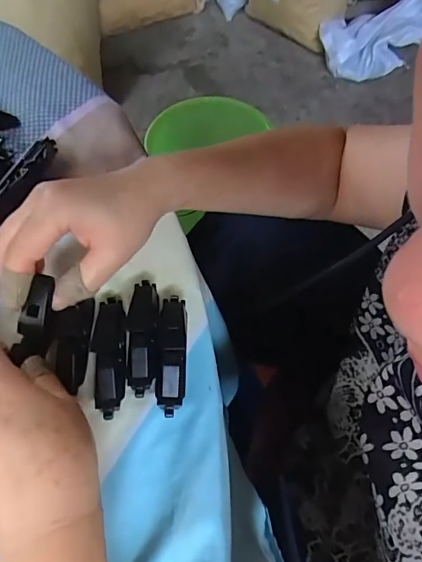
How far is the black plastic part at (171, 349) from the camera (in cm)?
29.5
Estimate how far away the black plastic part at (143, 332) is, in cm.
30.3
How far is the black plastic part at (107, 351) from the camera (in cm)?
29.8
